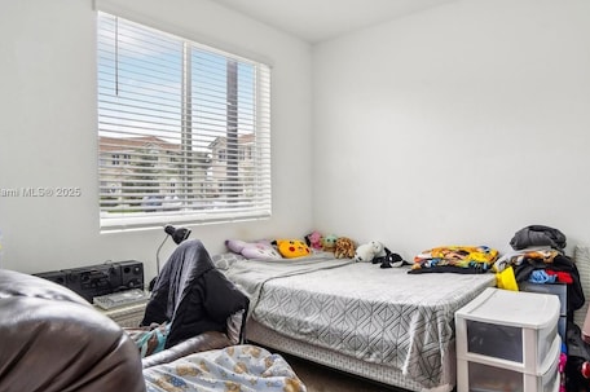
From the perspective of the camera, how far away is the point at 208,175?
10.8 feet

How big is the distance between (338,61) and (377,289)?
239cm

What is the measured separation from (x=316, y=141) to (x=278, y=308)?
6.48 ft

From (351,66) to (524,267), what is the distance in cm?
235

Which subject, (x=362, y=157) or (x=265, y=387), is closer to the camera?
(x=265, y=387)

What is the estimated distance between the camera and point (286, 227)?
3853 mm

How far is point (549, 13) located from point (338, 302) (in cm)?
249

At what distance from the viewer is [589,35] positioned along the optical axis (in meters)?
2.52

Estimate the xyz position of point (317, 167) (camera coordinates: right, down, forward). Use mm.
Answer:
(243, -291, 4074)

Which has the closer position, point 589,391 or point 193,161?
point 589,391

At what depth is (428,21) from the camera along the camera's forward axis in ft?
10.7

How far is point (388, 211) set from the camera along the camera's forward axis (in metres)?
3.54

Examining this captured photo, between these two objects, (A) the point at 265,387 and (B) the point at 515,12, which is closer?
(A) the point at 265,387

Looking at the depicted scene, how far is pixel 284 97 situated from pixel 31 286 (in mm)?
3373

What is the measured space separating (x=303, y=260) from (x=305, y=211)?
0.73 meters

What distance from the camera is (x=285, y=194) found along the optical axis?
12.6 feet

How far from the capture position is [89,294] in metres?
2.34

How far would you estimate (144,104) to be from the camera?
2.89 metres

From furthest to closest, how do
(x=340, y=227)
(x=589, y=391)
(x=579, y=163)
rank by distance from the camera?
(x=340, y=227) > (x=579, y=163) > (x=589, y=391)

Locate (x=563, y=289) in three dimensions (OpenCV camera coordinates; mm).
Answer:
(1655, 574, 2330)

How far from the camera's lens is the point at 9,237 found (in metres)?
2.31

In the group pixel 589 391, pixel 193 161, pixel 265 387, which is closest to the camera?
pixel 265 387

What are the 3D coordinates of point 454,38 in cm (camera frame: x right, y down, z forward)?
(130, -128, 314)
